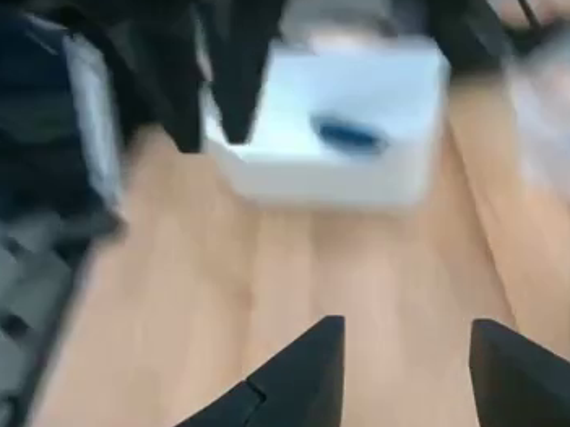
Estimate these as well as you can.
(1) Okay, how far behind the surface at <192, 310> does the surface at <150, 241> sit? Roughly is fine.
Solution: Around 0.08 m, I think.
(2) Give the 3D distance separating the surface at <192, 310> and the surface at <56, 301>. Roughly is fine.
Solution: My estimate is 0.13 m.
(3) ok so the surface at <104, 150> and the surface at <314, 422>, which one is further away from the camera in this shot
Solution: The surface at <104, 150> is more distant.
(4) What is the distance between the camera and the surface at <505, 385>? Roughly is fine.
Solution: It's roughly 0.08 m from the lens.
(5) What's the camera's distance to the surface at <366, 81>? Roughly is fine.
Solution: It's 0.51 m away.
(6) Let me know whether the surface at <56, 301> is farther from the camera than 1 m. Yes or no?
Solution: No.
